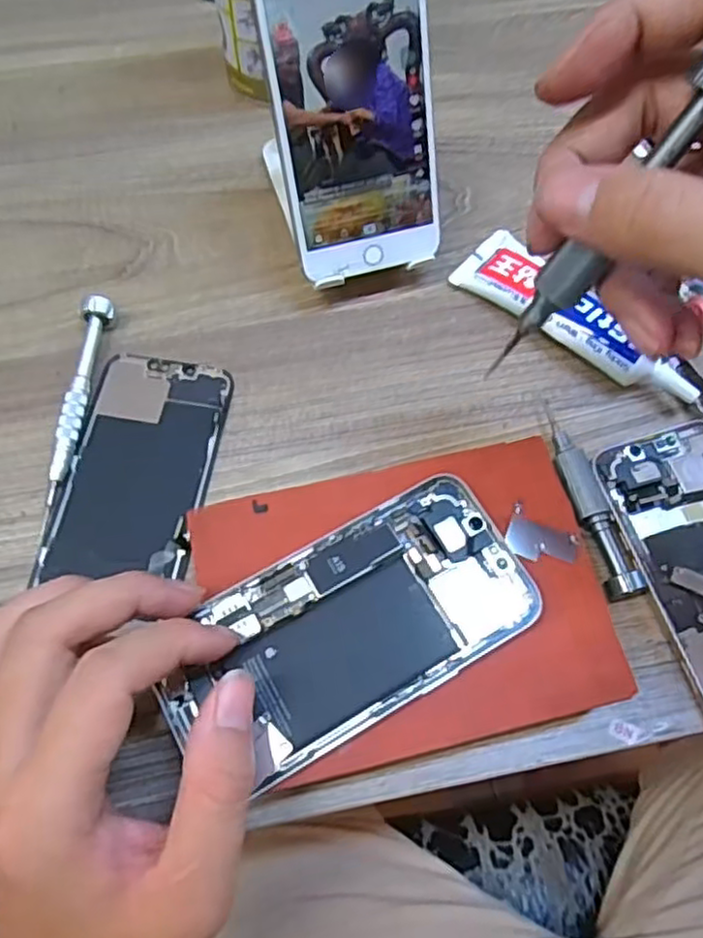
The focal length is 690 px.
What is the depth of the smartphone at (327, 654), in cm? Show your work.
Opposite edges: (171, 735), (502, 535)
Physical span parallel to the image plane ~ 15.0 cm
Span in the image = sqrt((502 - 171)**2 + (735 - 535)**2) = 387 px
Depth = focal length * physical span / span in the image = 690 * 15.0 / 387 = 26.7 cm
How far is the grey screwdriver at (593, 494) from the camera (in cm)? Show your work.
Opposite edges: (547, 404), (625, 599)
Physical span parallel to the image plane ~ 10.1 cm
Span in the image = sqrt((625 - 547)**2 + (599 - 404)**2) = 210 px
Depth = focal length * physical span / span in the image = 690 * 10.1 / 210 = 33.2 cm
